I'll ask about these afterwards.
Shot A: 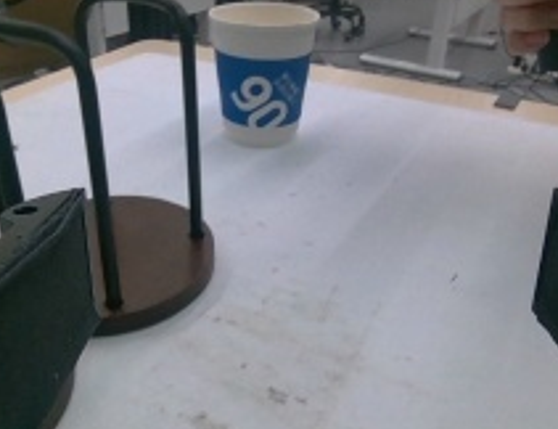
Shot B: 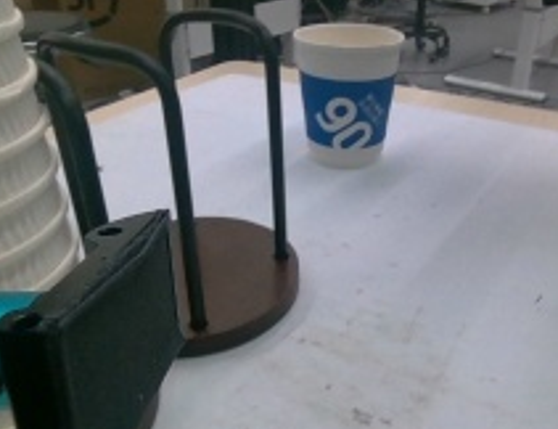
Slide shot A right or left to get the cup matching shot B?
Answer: right
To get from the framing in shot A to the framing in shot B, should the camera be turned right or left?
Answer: left
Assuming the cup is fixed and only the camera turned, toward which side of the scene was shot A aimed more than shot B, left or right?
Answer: right
